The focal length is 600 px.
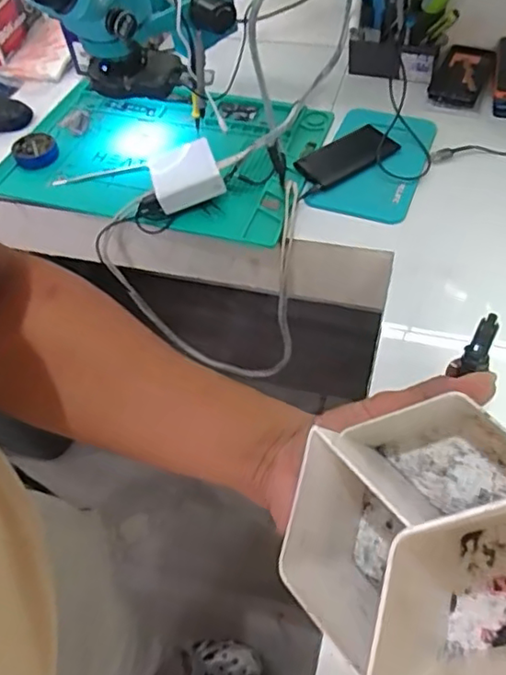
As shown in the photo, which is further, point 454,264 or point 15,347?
point 454,264

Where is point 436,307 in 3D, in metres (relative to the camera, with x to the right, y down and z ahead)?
(0.270, -0.049, 0.861)

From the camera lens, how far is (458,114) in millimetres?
852

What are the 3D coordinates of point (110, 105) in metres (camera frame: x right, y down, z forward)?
(-0.223, -0.373, 0.928)

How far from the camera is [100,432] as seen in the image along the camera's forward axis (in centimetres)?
38.6

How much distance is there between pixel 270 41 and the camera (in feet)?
3.372

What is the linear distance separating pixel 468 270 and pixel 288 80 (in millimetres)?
480

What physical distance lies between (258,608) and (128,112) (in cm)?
101.5

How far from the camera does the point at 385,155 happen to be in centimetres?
81.3

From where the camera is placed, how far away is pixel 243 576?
1.369 m

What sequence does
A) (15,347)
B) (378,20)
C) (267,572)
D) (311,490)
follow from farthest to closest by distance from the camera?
(267,572), (378,20), (15,347), (311,490)

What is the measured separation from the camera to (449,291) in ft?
2.753

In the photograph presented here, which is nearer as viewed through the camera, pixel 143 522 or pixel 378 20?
pixel 378 20

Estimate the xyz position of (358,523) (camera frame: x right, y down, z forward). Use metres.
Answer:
(0.055, 0.092, 0.317)

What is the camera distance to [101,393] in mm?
381

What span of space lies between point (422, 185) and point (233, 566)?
94.8 cm

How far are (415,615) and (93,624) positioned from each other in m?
0.348

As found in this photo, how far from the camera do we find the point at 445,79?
0.886 m

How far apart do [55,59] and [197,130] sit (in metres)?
0.334

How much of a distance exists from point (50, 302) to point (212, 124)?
580 millimetres

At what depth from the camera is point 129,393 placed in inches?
15.01

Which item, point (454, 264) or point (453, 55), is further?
point (453, 55)

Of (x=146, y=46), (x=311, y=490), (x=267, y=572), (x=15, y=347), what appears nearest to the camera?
(x=311, y=490)
